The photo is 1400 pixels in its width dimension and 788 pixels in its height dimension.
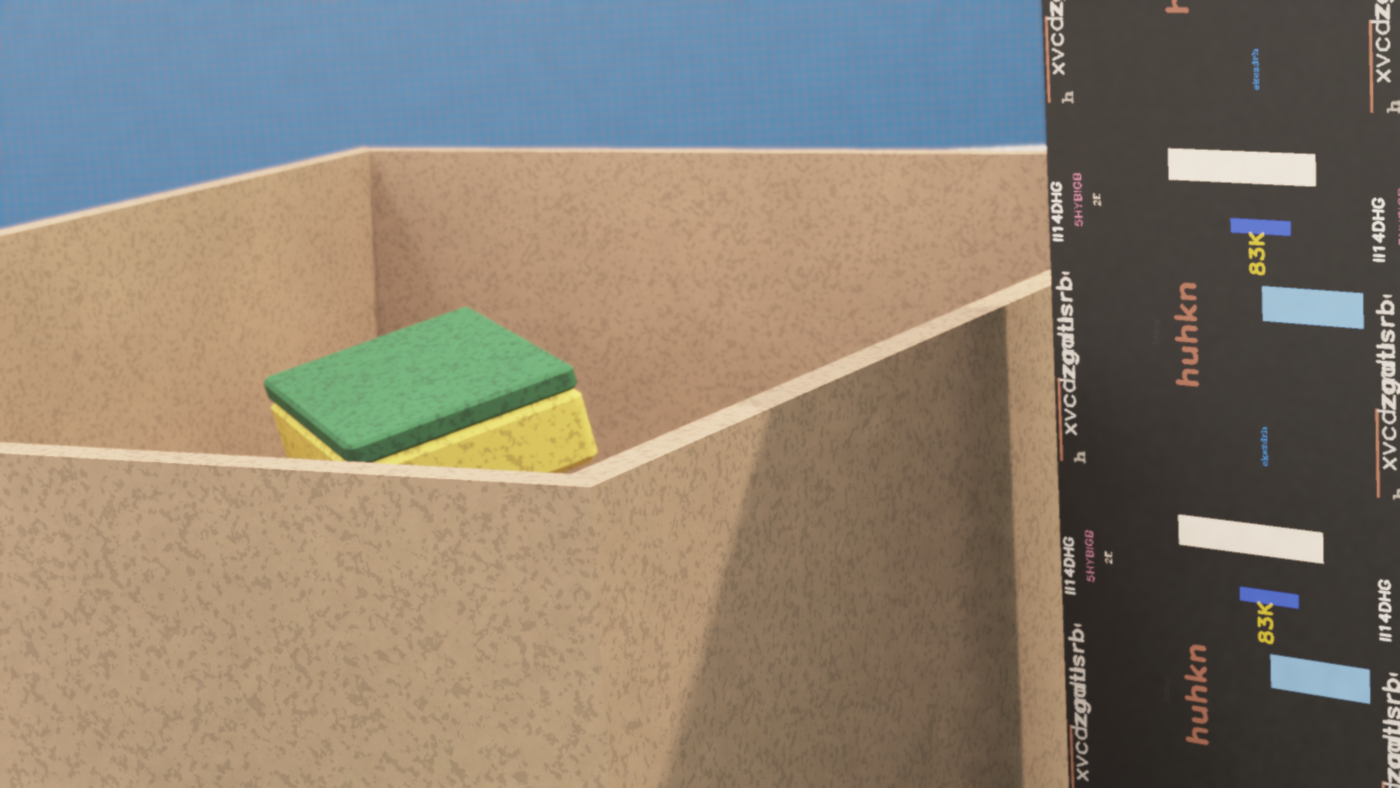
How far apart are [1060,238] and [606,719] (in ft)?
0.461

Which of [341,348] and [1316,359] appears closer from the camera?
[1316,359]

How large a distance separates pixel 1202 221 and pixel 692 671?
0.401ft

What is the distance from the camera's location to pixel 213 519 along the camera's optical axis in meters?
0.531

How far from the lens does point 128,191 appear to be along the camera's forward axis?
406.0 cm

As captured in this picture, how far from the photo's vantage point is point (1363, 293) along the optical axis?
0.553 m

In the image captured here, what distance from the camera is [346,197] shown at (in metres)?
0.963

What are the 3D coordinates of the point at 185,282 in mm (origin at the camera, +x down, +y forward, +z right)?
(-30, 895, -139)

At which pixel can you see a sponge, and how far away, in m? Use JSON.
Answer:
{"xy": [436, 401], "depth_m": 0.801}

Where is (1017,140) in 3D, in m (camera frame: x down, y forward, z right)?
(-0.304, 3.992, 0.381)

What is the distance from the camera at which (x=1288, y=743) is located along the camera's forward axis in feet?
1.899

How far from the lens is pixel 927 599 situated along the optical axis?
61.2cm

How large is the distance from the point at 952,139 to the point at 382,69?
2.272 feet

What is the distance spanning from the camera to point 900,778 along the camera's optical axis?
1.983 feet

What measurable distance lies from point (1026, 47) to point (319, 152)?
863 millimetres

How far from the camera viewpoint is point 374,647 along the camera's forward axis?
0.521m

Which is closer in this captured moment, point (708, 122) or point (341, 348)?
point (341, 348)

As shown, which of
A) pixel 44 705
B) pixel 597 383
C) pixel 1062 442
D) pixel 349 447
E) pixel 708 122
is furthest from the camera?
pixel 708 122
